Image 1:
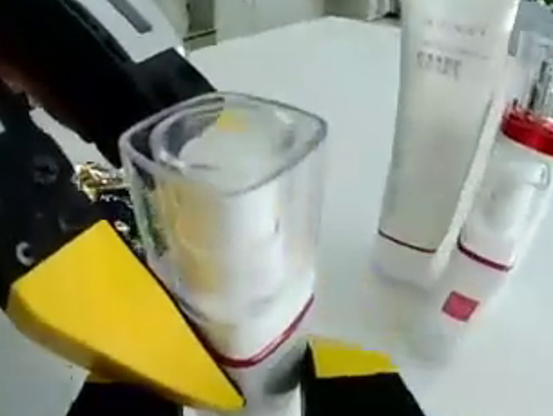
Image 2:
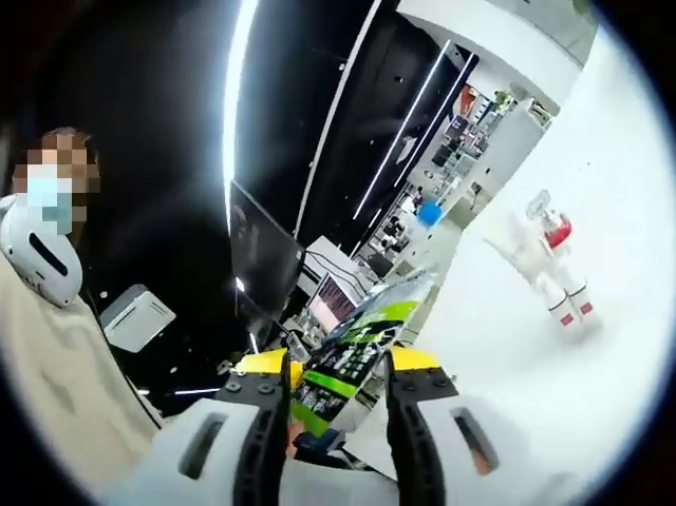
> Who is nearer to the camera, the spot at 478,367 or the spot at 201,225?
The spot at 478,367
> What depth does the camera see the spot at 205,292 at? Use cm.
285.3 cm
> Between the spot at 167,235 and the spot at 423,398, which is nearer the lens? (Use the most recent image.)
The spot at 423,398
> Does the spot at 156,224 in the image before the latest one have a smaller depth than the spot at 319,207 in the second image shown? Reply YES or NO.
YES
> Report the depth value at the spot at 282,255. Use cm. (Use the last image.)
64.0 cm
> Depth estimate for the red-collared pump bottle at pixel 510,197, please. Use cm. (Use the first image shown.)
12.9 cm
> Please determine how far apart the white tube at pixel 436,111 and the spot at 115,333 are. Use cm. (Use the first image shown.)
17.0 cm
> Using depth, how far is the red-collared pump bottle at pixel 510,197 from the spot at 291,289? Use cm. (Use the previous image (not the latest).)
11.0 cm
